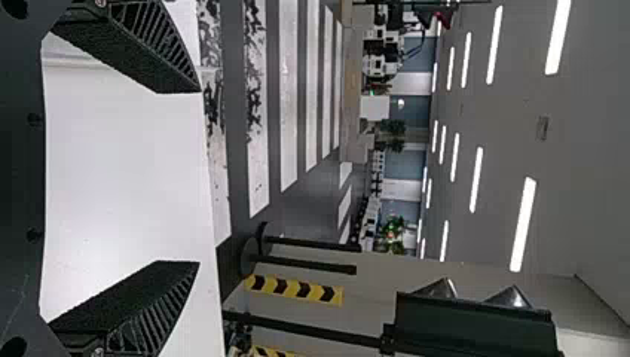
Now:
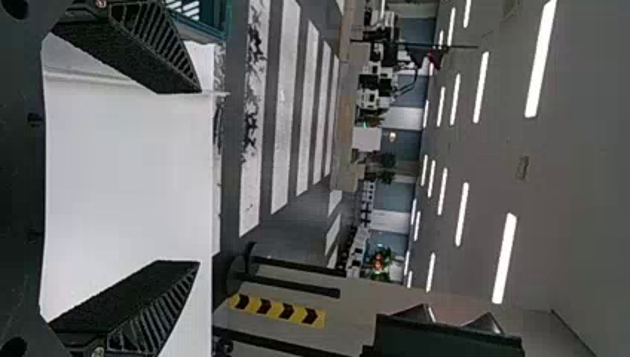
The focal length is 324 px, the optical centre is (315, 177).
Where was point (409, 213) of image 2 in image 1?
[420, 180]
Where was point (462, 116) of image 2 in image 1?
[475, 78]
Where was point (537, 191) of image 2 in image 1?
[558, 153]
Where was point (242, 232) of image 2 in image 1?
[253, 213]
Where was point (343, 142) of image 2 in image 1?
[351, 112]
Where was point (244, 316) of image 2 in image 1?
[261, 296]
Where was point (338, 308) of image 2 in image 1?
[355, 284]
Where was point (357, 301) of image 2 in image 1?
[374, 276]
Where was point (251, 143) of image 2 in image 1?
[256, 120]
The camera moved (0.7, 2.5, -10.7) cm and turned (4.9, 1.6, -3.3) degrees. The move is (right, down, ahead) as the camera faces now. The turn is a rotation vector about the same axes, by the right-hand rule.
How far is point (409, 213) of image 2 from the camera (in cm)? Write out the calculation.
In image 1: (420, 180)
Lens distortion: small
Corrected for the turn = (420, 180) rotated by (-4.9, -1.6, 3.3) degrees = (409, 213)
Shift in x = 409 - 409 = 0 px, too small to triangulate
Depth by eye ≈ 1469.9 cm
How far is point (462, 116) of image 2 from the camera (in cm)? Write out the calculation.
In image 1: (475, 78)
Lens distortion: small
Corrected for the turn = (475, 78) rotated by (-4.9, -1.6, 3.3) degrees = (465, 117)
Shift in x = 465 - 462 = 3 px, too small to triangulate
Depth by eye ≈ 725.1 cm
